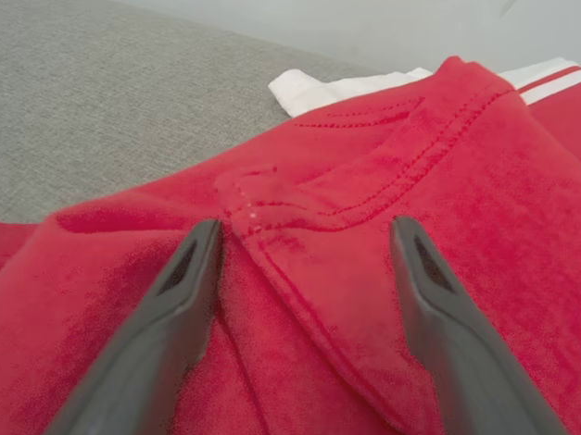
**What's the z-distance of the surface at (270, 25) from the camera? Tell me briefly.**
0.441 metres, roughly.

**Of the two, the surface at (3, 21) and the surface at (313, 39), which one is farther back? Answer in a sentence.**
I think the surface at (313, 39).

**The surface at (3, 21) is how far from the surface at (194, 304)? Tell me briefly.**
0.285 metres or so.

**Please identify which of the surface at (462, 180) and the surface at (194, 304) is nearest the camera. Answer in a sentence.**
The surface at (194, 304) is nearer.

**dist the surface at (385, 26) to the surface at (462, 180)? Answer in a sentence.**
I get 0.293 metres.

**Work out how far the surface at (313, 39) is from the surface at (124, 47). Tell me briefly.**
Around 0.220 metres.

